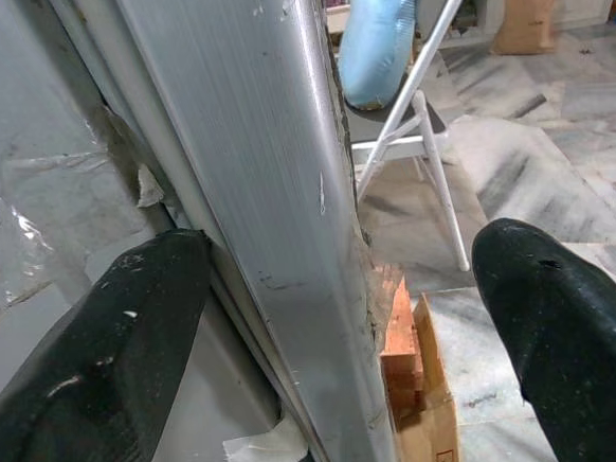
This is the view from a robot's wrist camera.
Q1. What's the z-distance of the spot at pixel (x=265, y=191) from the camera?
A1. 3 in

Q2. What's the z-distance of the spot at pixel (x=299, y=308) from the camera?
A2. 4 in

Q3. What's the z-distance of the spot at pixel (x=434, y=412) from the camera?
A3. 32 in

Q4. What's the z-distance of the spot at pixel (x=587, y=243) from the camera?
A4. 41 in

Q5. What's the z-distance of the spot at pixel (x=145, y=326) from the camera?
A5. 3 in

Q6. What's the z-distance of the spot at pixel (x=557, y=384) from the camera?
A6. 3 in

